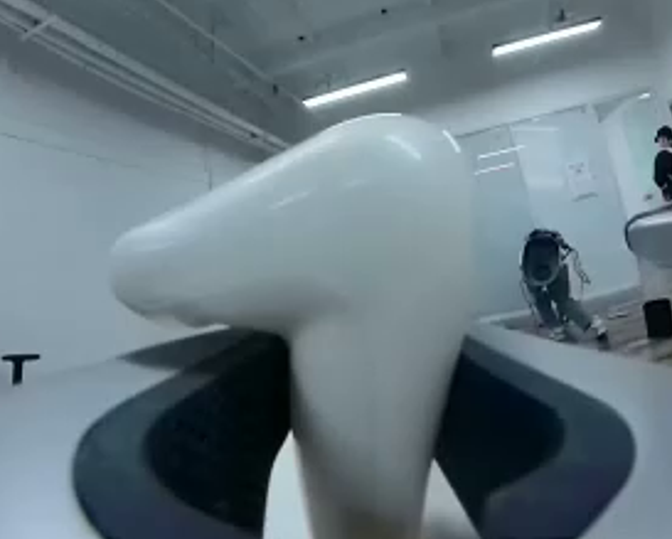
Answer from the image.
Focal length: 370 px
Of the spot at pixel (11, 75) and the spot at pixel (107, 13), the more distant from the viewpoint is the spot at pixel (107, 13).
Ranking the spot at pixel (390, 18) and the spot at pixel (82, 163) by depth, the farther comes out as the spot at pixel (390, 18).
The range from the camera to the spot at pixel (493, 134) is 4.23 metres.
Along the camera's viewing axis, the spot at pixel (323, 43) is 3.74 metres out.
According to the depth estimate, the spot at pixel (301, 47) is 3.83 metres from the camera.
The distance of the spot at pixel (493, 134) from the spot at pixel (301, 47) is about 2.66 metres.
